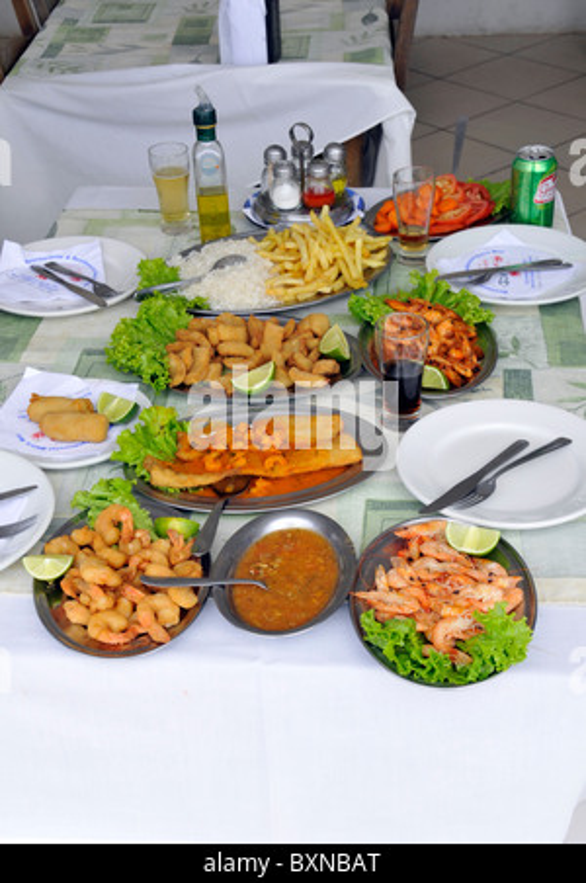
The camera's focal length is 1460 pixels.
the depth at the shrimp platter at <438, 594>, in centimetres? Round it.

About 158 centimetres.

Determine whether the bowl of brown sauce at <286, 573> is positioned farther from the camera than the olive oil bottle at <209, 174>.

No.

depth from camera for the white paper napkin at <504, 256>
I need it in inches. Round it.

About 90 inches.

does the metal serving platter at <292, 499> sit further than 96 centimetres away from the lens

Yes.

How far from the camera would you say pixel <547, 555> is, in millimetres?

About 1682 millimetres.

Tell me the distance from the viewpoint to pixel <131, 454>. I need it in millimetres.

About 1799 millimetres.

